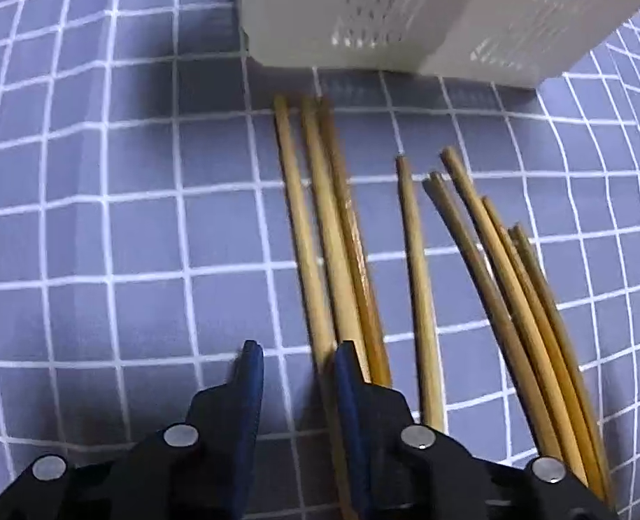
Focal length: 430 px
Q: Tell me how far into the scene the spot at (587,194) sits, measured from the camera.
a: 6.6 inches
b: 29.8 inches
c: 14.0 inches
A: a
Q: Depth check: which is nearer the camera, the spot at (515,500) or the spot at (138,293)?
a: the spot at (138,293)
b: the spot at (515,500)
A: b
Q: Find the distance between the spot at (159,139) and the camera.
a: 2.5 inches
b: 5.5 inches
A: b
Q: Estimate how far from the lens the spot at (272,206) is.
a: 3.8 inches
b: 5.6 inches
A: b
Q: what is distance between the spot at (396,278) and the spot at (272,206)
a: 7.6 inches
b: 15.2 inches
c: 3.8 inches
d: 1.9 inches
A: d
